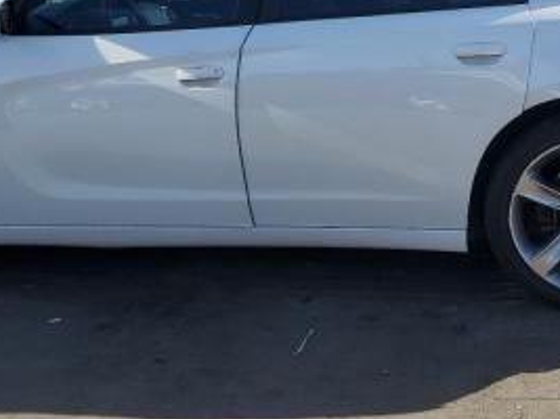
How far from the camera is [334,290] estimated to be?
4.73m

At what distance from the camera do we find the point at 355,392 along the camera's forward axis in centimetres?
384

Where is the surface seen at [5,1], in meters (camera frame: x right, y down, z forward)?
(-1.12, -0.85, 4.65)

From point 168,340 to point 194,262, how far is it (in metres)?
0.85

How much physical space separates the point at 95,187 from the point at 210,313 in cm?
69

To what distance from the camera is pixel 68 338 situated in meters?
4.41

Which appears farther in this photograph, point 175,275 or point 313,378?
point 175,275

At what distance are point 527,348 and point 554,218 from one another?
0.61 m

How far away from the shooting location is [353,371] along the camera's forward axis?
399cm

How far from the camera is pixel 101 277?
198 inches

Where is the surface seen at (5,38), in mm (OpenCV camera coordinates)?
(-1119, -698, 4662)

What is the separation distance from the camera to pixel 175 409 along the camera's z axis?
150 inches

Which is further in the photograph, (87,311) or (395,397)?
(87,311)

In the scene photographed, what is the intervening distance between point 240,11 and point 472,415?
1.82 m

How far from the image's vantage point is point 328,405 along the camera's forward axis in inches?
148

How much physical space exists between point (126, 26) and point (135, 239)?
2.84 ft

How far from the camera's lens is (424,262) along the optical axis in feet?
16.4

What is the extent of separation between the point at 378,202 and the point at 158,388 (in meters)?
1.11

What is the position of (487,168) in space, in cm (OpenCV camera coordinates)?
(79, -16, 432)

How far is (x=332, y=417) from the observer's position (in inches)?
145
